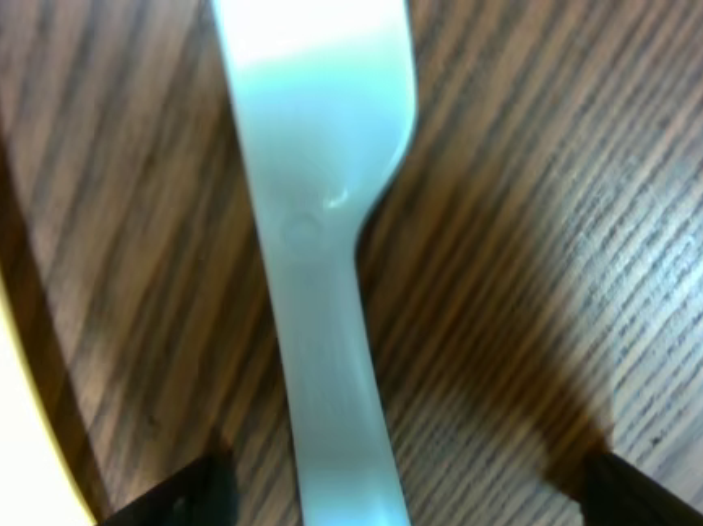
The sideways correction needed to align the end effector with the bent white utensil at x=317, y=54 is 10 mm to the left.
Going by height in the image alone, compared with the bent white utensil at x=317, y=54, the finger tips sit lower.
